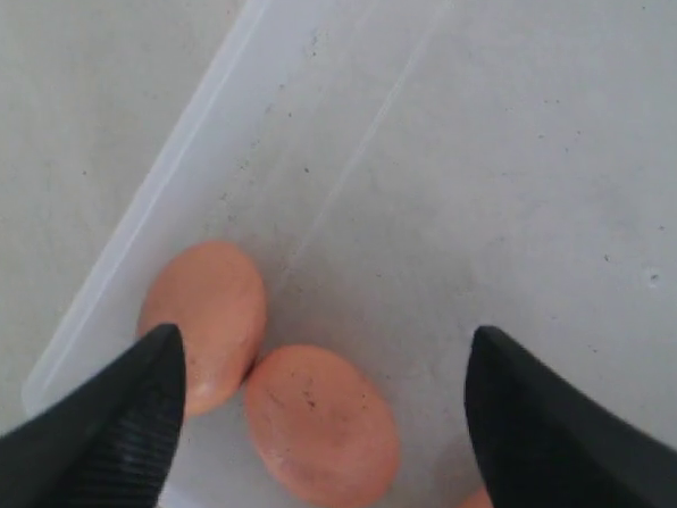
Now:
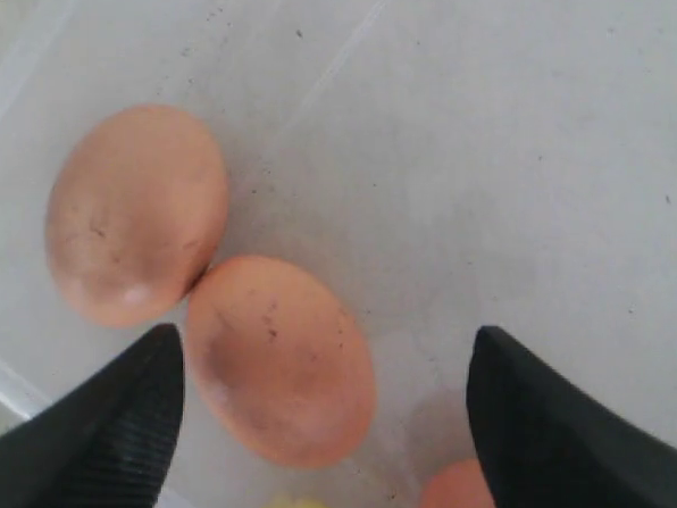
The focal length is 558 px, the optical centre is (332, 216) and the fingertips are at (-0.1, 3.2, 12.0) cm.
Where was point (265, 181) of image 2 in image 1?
[293, 284]
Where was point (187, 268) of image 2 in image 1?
[243, 362]
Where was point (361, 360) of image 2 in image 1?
[382, 416]
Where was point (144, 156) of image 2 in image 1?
[204, 281]
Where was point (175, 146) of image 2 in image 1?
[225, 270]
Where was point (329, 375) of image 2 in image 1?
[359, 431]
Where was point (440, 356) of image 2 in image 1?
[451, 407]
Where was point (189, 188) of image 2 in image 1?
[236, 299]
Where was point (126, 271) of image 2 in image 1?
[200, 369]
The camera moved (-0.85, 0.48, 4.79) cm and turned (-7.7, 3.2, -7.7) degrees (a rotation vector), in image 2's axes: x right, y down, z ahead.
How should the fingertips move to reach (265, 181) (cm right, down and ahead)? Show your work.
Match in image 1: (293, 284)
Lens distortion: small
Corrected for the turn = (293, 284) rotated by (7.7, -3.2, 7.7) degrees = (258, 201)
Shift in y = 201 - 181 = 20 px
Pixels from centre = 201 - 216 = -15 px
Depth = (focal length * move down - pixels from centre * move ahead) / shift = (558 * 0.48 - (-15) * 4.79) / 20 = (267.84 - (-71.85)) / 20 = 339.69 / 20 = 17.0 cm
Right of the camera = (x - centre x) * depth / focal length = (265 - 332) * 17.0 / 558 = -2.0 cm
Down from the camera = (y - centre y) * depth / focal length = (181 - 216) * 17.0 / 558 = -1.1 cm
Offset = (right, down, depth) - fingertips = (-2.0, -1.1, 17.0) - (-0.1, 3.2, 12.0) = (-1.9, -4.3, 5.0) cm
Between the fingers? no
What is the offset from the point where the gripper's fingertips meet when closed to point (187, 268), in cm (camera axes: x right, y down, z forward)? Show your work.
Match in image 1: (243, 362)
Lens distortion: small, but there's too little parallax to triangulate reliably
Estimated depth ~ 13.5 cm
Right of the camera = (x - centre x) * depth / focal length = (187 - 332) * 13.5 / 558 = -3.5 cm
Down from the camera = (y - centre y) * depth / focal length = (268 - 216) * 13.5 / 558 = 1.3 cm
Offset = (right, down, depth) - fingertips = (-3.5, 1.3, 13.5) - (-0.1, 3.2, 12.0) = (-3.4, -1.9, 1.5) cm
Between the fingers? no
